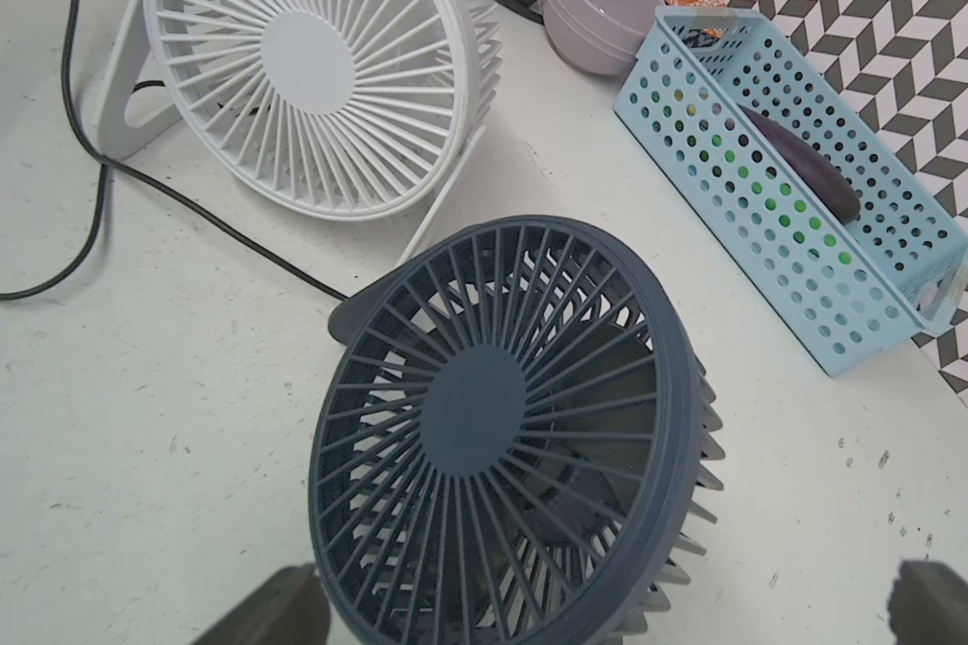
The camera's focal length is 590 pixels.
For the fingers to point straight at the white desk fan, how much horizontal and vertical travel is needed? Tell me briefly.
It needs 10.3 cm left and 6.1 cm up.
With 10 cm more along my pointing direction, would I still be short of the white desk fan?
yes
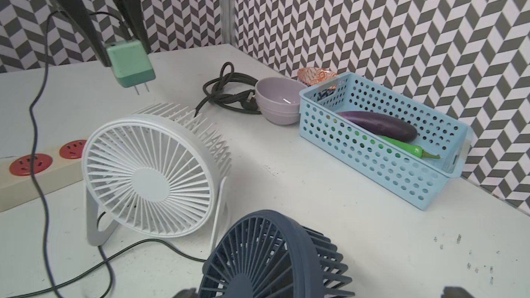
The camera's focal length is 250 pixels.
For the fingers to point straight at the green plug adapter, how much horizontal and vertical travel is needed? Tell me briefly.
It needs 22.3 cm left and 3.4 cm up.
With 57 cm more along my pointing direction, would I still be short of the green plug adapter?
no
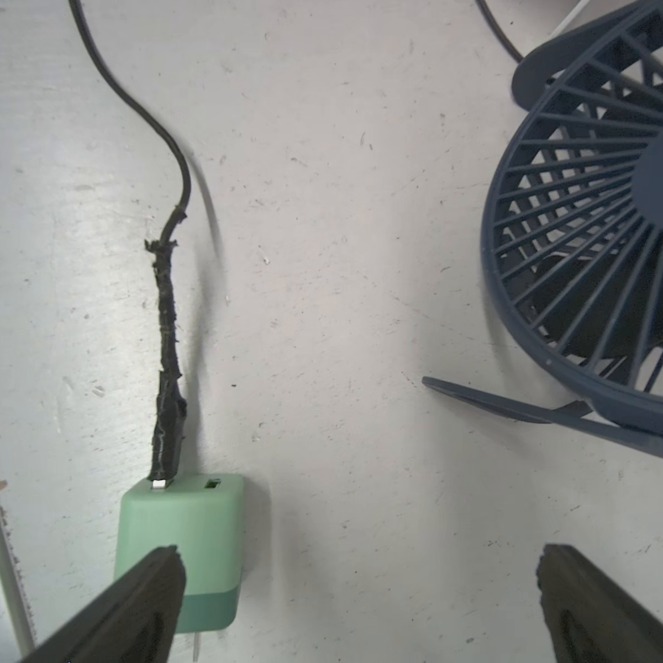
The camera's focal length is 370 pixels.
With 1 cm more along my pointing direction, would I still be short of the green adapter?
yes
